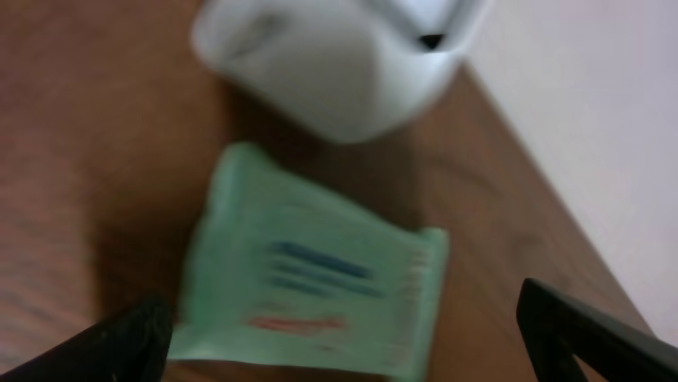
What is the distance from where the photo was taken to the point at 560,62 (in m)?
0.24

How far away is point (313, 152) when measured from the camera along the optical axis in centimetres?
17.0

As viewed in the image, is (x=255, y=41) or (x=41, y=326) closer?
(x=41, y=326)

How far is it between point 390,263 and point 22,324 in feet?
0.50

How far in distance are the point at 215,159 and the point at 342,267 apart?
79mm

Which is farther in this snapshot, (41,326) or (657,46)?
(657,46)

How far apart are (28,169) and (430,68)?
14.1cm

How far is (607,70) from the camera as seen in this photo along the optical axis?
22.8 cm

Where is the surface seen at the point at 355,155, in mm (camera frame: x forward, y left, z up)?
(186, -11, 18)

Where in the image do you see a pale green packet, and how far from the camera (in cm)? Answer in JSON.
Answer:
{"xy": [313, 270], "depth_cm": 16.0}

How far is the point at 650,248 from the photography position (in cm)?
34.6

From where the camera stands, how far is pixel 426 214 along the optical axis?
21.7cm

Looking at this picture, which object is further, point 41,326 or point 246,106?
point 246,106

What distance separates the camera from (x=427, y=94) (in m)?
0.14

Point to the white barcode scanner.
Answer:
(339, 64)

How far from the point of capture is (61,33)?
0.11m

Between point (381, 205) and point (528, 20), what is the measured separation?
0.16m

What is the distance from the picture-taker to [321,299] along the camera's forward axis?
0.16m

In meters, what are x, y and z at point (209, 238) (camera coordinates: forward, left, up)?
(0.135, 0.050, -0.019)
